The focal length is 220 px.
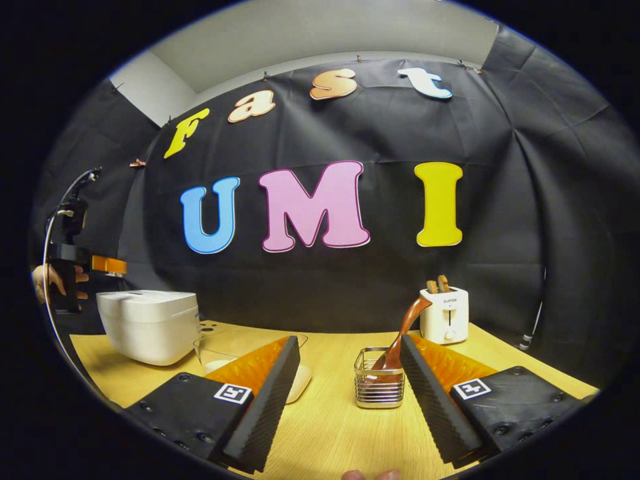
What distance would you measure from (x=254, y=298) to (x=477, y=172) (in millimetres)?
966

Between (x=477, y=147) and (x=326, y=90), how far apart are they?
0.684 metres

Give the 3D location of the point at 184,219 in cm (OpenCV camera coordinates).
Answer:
(-57.9, -10.1, 76.5)

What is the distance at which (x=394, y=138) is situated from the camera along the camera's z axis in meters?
0.628

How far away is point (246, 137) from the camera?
0.754 m

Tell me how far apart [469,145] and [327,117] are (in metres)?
0.549

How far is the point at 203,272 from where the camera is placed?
2.554ft

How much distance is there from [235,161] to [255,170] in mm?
119

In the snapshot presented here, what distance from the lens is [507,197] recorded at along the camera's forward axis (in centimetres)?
49.4

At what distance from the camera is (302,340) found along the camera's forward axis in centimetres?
63.1

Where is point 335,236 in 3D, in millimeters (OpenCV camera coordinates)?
(47, -13, 669)

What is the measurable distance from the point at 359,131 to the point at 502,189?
0.562 meters

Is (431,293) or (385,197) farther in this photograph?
(385,197)

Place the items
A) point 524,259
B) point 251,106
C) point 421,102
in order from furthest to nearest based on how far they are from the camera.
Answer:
point 251,106 > point 421,102 > point 524,259

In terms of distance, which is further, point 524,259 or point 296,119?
point 296,119

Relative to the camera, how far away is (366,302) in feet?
2.223

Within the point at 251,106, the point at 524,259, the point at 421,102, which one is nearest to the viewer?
the point at 524,259

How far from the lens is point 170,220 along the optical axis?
2.561ft

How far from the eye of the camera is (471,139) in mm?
540

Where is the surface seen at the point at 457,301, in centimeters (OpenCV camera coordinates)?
(34.9, 18.1, 44.1)

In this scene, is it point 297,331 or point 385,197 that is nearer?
point 385,197

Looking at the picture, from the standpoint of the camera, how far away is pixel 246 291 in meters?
0.763

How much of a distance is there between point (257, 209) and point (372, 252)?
0.428 metres
